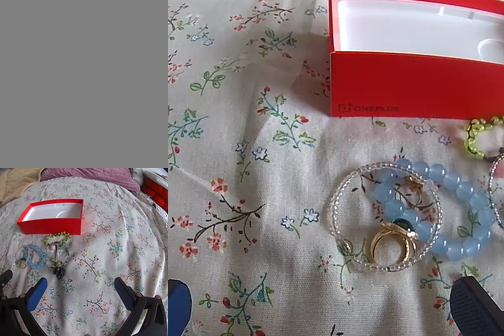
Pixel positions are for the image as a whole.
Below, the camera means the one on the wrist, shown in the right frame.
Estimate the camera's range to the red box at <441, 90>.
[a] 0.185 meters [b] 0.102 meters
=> [a] 0.185 meters
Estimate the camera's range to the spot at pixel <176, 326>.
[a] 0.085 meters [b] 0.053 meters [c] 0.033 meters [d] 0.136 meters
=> [a] 0.085 meters
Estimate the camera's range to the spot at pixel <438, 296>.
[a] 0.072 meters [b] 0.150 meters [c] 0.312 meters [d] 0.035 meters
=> [b] 0.150 meters
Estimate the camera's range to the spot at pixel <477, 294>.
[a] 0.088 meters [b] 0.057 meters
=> [a] 0.088 meters
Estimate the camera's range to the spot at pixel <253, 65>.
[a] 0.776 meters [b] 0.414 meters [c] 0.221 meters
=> [c] 0.221 meters
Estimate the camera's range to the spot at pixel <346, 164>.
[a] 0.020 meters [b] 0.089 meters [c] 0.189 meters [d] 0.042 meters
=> [c] 0.189 meters
